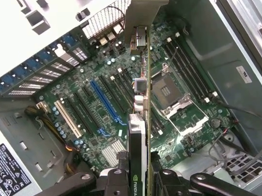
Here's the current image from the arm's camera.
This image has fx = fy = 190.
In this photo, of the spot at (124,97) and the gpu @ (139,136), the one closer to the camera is the gpu @ (139,136).
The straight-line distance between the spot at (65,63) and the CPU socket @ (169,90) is 210 mm.
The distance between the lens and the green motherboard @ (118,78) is 388 mm.
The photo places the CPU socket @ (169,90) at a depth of 398 mm.
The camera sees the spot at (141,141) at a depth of 133 mm.
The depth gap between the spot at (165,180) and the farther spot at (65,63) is 229 mm.
